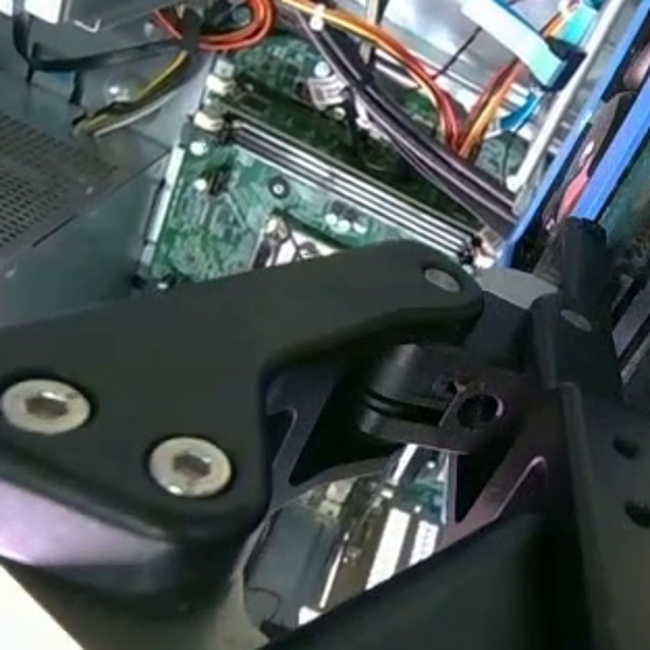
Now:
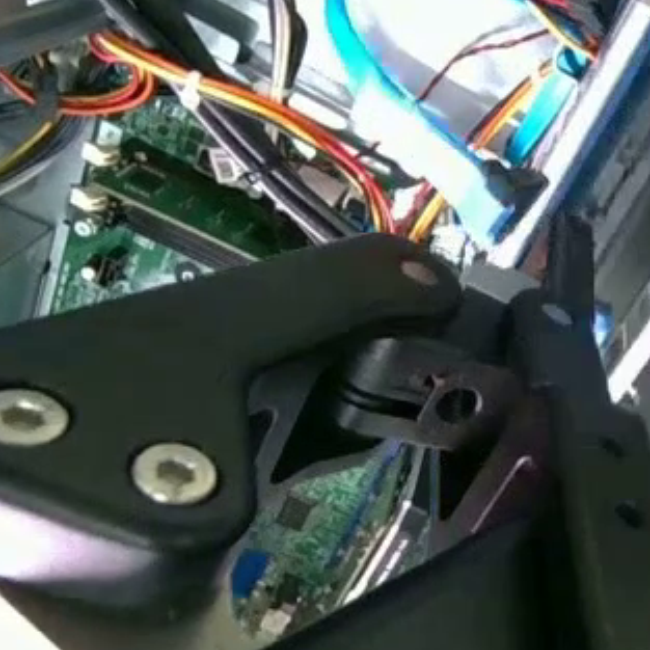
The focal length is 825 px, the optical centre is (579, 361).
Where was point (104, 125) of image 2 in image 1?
[219, 63]
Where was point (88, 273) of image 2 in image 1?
[200, 184]
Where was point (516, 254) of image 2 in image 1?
[557, 123]
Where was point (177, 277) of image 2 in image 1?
[269, 189]
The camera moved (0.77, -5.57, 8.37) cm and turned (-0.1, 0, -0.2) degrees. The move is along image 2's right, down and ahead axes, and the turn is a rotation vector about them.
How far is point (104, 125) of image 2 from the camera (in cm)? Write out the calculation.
In image 1: (219, 63)
Lens distortion: small
Corrected for the turn = (219, 63) rotated by (0.1, 0, 0.2) degrees = (220, 60)
Disparity in x = 220 - 104 = 116 px
Pixels from centre = 220 - 579 = -359 px
Depth = (focal length * move right - pixels from centre * move ahead) / disparity = (825 * 0.77 - (-359) * 8.37) / 116 = (635.25 - (-3004.83)) / 116 = 3640.08 / 116 = 31.4 cm
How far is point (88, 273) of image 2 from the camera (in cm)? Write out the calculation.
In image 1: (200, 184)
Lens distortion: small
Corrected for the turn = (200, 184) rotated by (0.1, 0, 0.2) degrees = (200, 181)
Disparity in x = 200 - 88 = 112 px
Pixels from centre = 200 - 579 = -379 px
Depth = (focal length * move right - pixels from centre * move ahead) / disparity = (825 * 0.77 - (-379) * 8.37) / 112 = (635.25 - (-3172.23)) / 112 = 3807.48 / 112 = 34.0 cm
